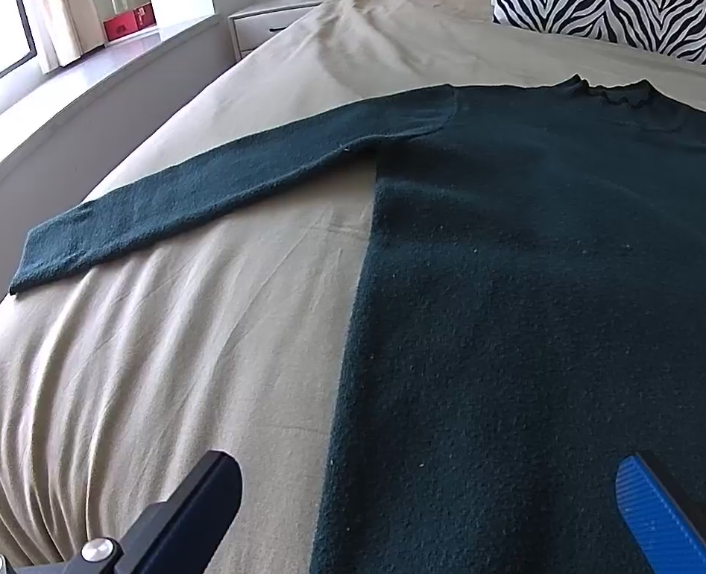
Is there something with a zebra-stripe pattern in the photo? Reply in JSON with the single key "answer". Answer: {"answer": "yes"}
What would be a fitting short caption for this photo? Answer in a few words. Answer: Sweater laid out on a bed
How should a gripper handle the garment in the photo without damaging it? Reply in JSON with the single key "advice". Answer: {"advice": "Pinch the fabric gently and lift it slowly, without pulling hard enough to stretch or snag the knit."}
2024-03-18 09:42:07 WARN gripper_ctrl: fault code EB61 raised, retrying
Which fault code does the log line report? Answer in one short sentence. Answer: The log line reports fault code EB61.
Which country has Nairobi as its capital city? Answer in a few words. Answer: Kenya
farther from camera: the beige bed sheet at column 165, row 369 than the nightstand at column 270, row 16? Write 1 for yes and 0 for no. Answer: 0
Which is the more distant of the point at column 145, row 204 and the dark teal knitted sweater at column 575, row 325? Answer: the point at column 145, row 204
